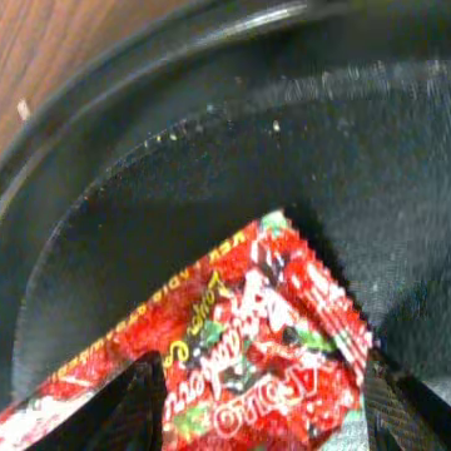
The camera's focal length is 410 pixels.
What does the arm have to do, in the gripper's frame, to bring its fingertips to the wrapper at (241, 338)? 6 millimeters to the left, 4 millimeters up and 6 millimeters forward.
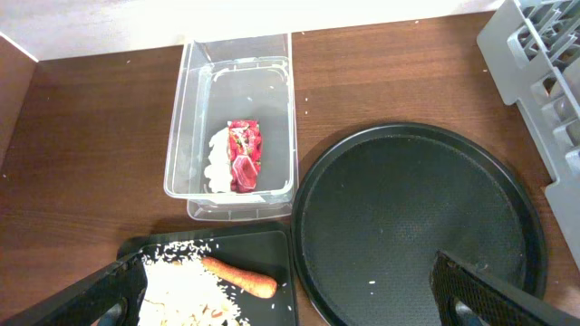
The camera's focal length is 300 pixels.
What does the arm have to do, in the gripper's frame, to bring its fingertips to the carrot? 73 millimeters to the left, 271 millimeters down and 246 millimeters forward.
